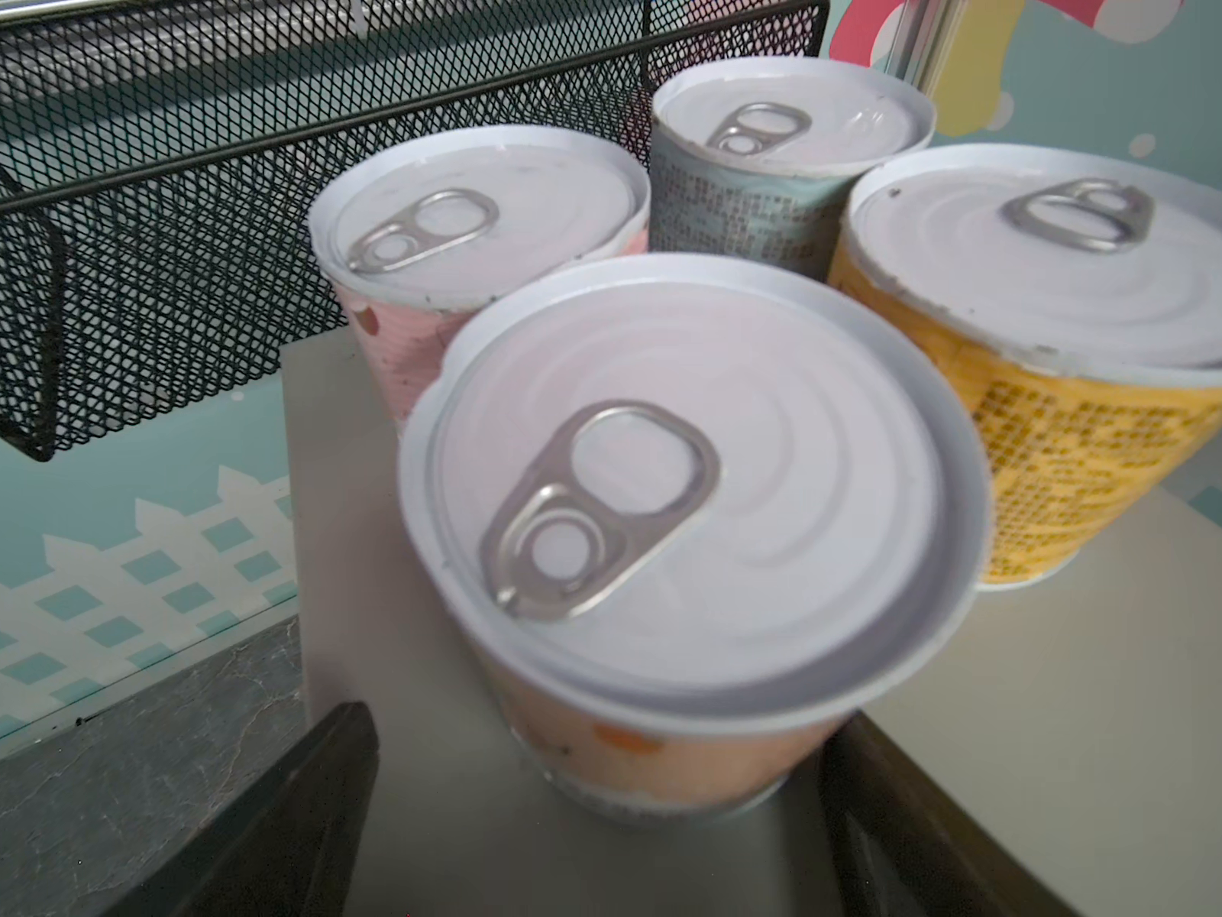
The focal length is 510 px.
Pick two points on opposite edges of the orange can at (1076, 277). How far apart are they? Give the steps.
True span ≈ 7.5 cm
Edge pixels: (1009, 145), (1173, 468)
Span in the image = √((1173 − 1009)² + (468 − 145)²) = 362 px
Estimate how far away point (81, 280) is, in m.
0.161
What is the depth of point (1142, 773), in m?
0.095
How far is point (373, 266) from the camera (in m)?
0.102
